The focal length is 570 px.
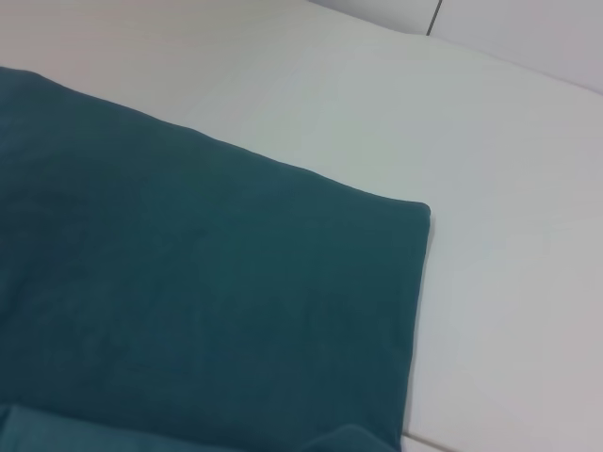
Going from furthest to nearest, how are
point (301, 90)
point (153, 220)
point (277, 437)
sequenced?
point (301, 90) → point (153, 220) → point (277, 437)

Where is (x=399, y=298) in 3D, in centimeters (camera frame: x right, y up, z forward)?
(6.2, -4.8, 38.5)

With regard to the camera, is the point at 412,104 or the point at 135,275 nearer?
the point at 135,275

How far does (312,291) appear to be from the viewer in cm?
37.5

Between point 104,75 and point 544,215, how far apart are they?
402mm

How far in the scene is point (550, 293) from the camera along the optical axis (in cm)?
42.3

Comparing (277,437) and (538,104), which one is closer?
(277,437)

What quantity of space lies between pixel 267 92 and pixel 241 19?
0.166 meters

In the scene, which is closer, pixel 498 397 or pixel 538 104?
pixel 498 397

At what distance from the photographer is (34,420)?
0.879 ft

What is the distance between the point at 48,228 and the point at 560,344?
1.132ft

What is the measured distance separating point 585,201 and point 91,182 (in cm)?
41.9

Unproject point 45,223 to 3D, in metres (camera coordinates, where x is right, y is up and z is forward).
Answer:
(-0.168, 0.002, 0.370)

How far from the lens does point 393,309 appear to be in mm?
377

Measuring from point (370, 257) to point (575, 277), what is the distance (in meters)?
0.165

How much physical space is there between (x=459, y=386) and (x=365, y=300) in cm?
7.8

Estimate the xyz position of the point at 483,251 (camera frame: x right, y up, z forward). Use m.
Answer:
(0.136, -0.019, 0.441)

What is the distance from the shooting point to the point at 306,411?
0.310m

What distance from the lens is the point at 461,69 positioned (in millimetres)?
673

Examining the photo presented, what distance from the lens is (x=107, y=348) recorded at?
312mm

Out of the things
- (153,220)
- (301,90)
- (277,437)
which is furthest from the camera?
(301,90)

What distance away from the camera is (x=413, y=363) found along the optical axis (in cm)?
35.2

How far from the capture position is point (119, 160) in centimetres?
42.8
